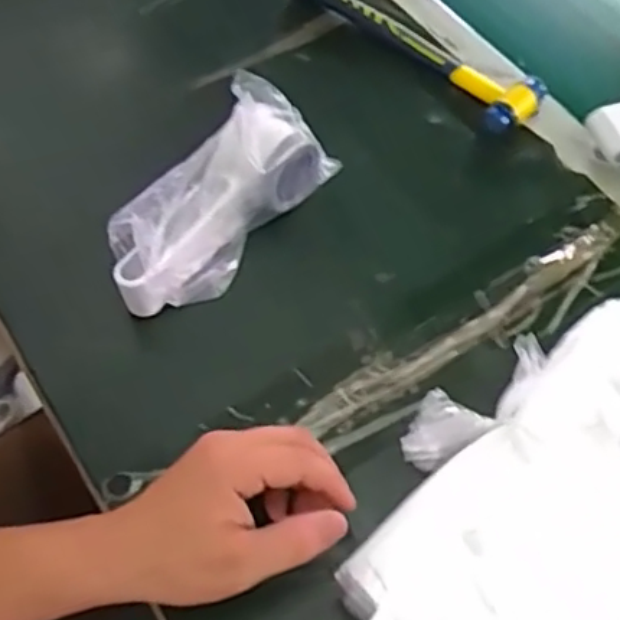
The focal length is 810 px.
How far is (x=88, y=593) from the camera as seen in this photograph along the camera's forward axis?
16.20 inches

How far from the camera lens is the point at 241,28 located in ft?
2.283

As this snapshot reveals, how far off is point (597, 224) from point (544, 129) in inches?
4.14

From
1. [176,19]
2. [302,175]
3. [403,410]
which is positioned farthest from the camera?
[176,19]

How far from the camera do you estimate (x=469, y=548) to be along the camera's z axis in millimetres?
398

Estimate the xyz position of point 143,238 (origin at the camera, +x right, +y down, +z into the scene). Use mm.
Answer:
(-100, -43, 493)

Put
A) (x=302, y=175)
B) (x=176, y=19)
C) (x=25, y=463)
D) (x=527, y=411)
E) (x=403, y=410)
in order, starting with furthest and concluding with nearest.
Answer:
(x=176, y=19)
(x=25, y=463)
(x=302, y=175)
(x=403, y=410)
(x=527, y=411)

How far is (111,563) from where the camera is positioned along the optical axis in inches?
15.97

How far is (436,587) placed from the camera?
39.5 cm

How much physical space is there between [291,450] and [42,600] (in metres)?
0.145

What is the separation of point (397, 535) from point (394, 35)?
43.0 centimetres

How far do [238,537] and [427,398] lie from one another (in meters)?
0.152

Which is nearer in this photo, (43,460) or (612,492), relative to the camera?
(612,492)

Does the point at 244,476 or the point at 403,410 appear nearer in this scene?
the point at 244,476

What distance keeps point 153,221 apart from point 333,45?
256mm

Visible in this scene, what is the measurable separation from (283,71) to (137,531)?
0.405m

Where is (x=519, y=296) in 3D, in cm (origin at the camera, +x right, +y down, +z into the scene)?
(14.1, -0.9, 53.3)

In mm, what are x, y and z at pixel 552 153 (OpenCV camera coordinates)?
(185, -119, 604)

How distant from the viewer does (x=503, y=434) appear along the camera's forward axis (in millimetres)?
433

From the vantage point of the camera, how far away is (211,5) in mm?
707

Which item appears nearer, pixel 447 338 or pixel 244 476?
pixel 244 476

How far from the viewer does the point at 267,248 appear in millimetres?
654

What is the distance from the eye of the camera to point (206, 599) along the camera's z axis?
0.400 meters
